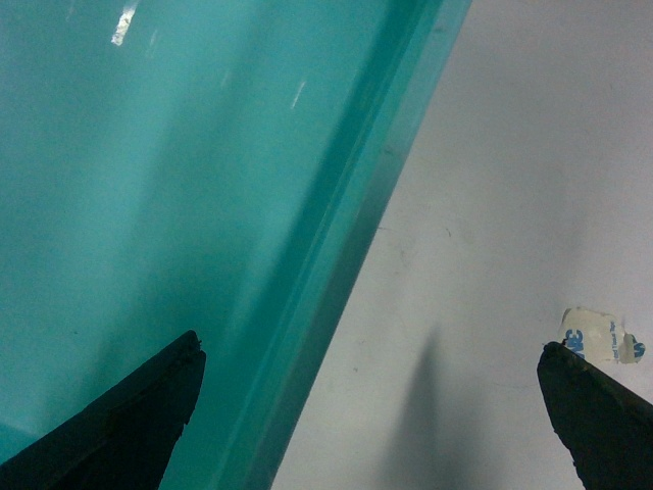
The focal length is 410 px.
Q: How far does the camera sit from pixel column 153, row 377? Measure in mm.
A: 81mm
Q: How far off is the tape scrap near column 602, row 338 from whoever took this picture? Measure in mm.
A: 165mm
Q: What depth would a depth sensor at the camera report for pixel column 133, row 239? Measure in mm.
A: 158mm
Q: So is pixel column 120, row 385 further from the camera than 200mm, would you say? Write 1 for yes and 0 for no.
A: 0
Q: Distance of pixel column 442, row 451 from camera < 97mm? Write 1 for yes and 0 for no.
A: 0
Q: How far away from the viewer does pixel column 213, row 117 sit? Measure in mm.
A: 163mm
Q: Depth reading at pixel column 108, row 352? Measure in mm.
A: 155mm
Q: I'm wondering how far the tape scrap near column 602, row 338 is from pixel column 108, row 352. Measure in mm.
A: 193mm
